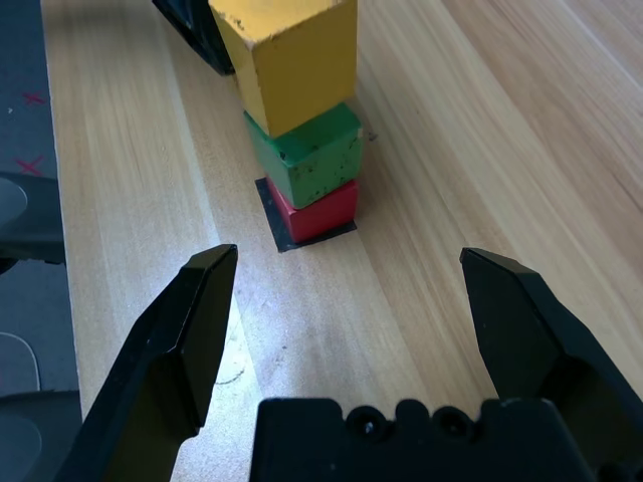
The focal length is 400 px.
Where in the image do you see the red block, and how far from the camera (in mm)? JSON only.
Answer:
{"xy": [324, 213], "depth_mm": 218}

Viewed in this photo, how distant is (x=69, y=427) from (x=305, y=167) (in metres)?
0.31

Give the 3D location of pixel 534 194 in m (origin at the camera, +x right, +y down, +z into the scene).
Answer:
(0.136, -0.028, 0.247)

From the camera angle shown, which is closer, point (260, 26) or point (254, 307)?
point (260, 26)

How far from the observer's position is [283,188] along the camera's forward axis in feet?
0.63

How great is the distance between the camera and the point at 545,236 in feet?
0.77

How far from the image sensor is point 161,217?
24.9 centimetres

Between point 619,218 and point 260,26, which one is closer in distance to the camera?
point 260,26

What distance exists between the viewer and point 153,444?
0.244 feet

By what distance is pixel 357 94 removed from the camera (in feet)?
0.94

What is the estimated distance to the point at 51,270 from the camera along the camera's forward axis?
42.25 inches

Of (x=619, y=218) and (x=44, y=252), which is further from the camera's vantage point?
(x=44, y=252)

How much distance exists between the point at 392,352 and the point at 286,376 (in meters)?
0.06

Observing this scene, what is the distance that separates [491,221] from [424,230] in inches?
1.64

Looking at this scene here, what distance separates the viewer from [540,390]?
3.32 inches

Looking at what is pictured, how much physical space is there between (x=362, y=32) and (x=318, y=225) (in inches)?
7.12

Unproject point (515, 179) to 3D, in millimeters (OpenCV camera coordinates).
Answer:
(127, -38, 252)

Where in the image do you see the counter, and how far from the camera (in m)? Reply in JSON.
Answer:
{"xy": [422, 182], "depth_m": 0.253}

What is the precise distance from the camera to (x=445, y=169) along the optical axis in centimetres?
25.7
